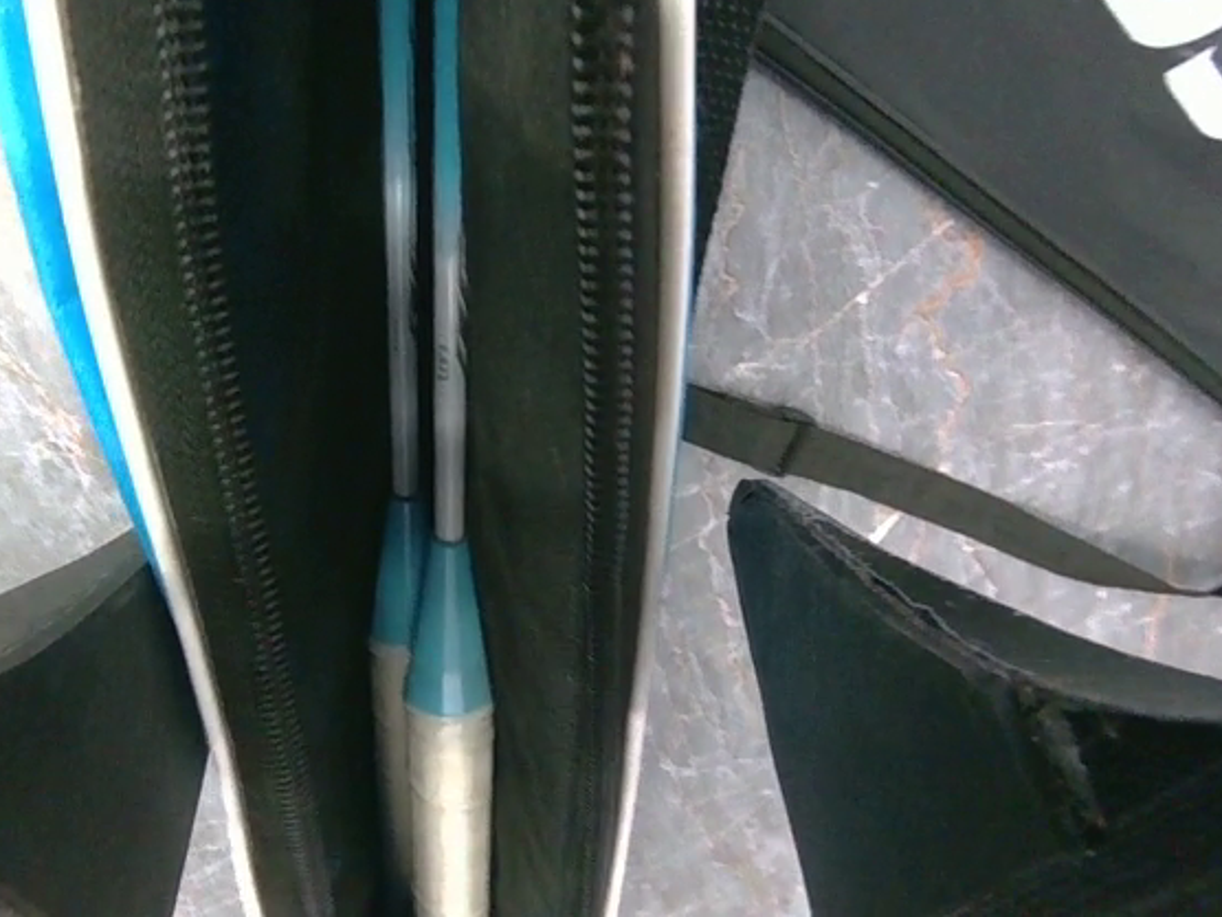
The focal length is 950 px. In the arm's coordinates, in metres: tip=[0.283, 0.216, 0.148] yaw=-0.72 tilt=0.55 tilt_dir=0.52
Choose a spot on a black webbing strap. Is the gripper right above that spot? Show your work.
Black webbing strap: at (759, 434)
Going straight down, the gripper lands at: (401, 279)
Offset right in the image ~ 0.115 m
Offset up in the image ~ -0.057 m
Image right, in the arm's axes = (cos(yaw), sin(yaw)) = (cos(-0.72), sin(-0.72)) = (0.752, -0.659)
Image up, in the arm's axes = (-sin(yaw), cos(yaw)) = (0.659, 0.752)
Move = offset right * image right + offset up * image up = 0.115 * (0.752, -0.659) + (-0.057) * (0.659, 0.752) = (0.049, -0.119) m
Goal = tip + move = (0.283, 0.216) + (0.049, -0.119) = (0.332, 0.097) m
Distance to move = sqrt(0.049**2 + (-0.119)**2) = 0.129 m
Lined up (within 0.02 m)? 0.129 >= 0.02, so no
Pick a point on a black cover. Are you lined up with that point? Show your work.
Black cover: at (939, 25)
Going straight down, the gripper lands at: (401, 279)
Offset right in the image ~ 0.153 m
Offset up in the image ~ 0.069 m
Image right, in the arm's axes = (cos(yaw), sin(yaw)) = (cos(-0.72), sin(-0.72)) = (0.752, -0.659)
Image up, in the arm's axes = (-sin(yaw), cos(yaw)) = (0.659, 0.752)
Move = offset right * image right + offset up * image up = 0.153 * (0.752, -0.659) + 0.069 * (0.659, 0.752) = (0.161, -0.049) m
Goal = tip + move = (0.283, 0.216) + (0.161, -0.049) = (0.444, 0.167) m
Distance to move = sqrt(0.161**2 + (-0.049)**2) = 0.168 m
Lined up (within 0.02 m)? 0.168 >= 0.02, so no
